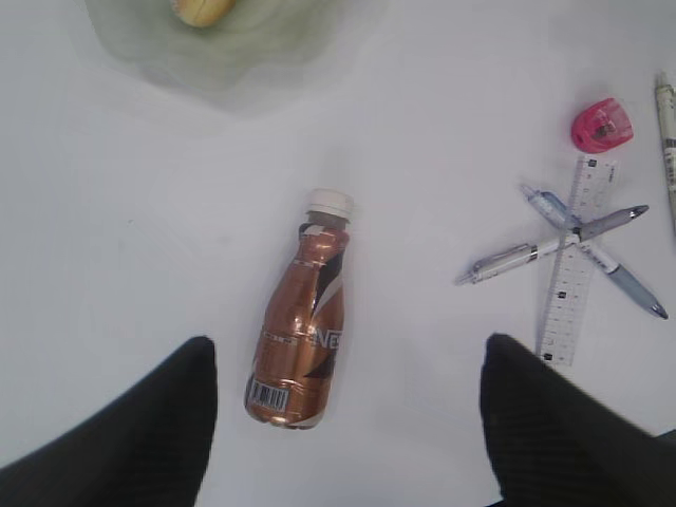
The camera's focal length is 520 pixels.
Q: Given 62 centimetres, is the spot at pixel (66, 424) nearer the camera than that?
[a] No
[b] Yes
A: [b]
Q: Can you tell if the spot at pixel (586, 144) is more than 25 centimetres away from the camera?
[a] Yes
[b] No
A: [a]
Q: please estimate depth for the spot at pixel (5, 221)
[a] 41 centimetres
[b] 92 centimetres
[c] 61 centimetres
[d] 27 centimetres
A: [a]
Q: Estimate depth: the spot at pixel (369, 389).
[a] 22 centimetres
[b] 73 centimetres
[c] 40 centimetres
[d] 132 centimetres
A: [c]
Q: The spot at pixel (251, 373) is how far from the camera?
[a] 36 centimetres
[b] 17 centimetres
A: [a]
